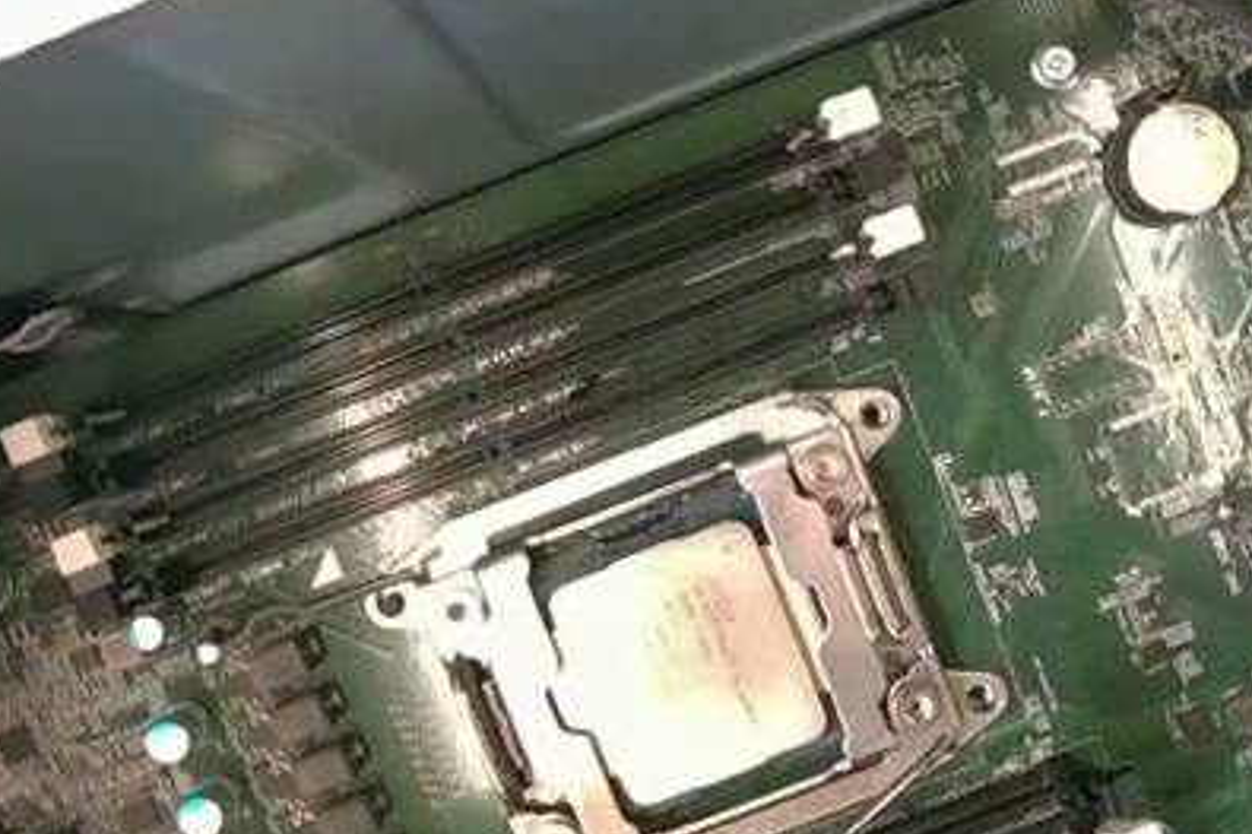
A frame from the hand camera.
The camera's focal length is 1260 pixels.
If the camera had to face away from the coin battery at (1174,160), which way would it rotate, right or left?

left

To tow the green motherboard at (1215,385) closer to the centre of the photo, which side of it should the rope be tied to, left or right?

left

